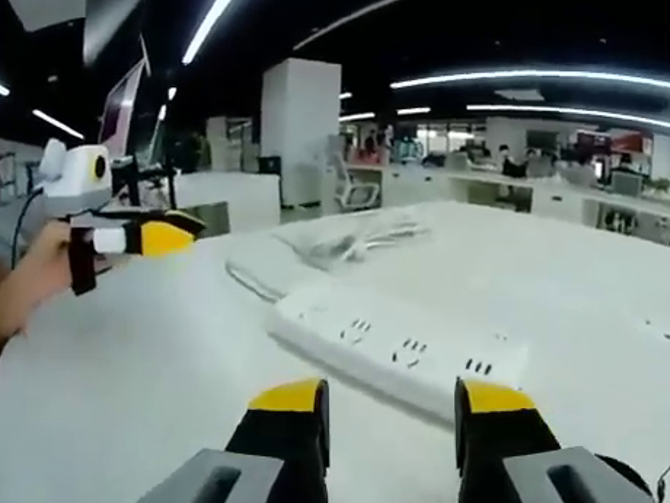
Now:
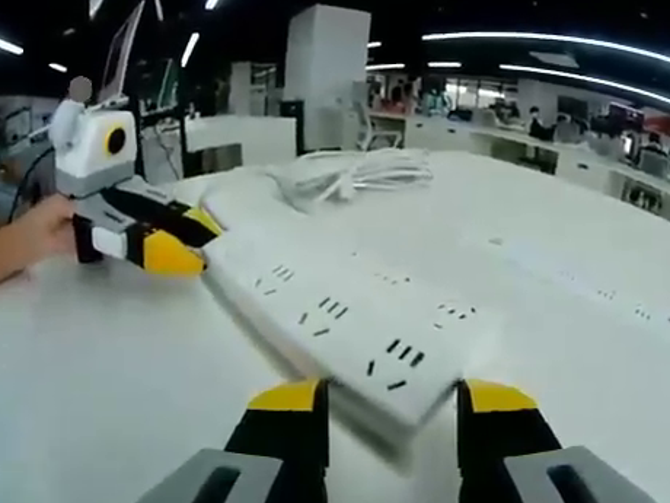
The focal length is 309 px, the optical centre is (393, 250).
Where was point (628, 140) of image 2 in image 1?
[598, 165]
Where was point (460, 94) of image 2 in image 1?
[431, 138]
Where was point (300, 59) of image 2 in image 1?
[275, 114]
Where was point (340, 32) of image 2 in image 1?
[312, 86]
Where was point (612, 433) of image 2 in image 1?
[615, 405]
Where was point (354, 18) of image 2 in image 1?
[325, 70]
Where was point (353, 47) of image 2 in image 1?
[325, 100]
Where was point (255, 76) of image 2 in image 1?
[230, 131]
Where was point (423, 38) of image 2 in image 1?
[391, 86]
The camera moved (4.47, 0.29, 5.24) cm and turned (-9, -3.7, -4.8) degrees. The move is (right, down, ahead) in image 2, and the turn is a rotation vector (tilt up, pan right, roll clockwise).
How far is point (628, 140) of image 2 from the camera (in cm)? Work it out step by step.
In image 1: (598, 165)
Lens distortion: too large to triangulate
Depth ≈ 323.5 cm
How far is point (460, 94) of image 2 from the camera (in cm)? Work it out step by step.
In image 1: (431, 138)
Lens distortion: too large to triangulate
Depth ≈ 464.2 cm
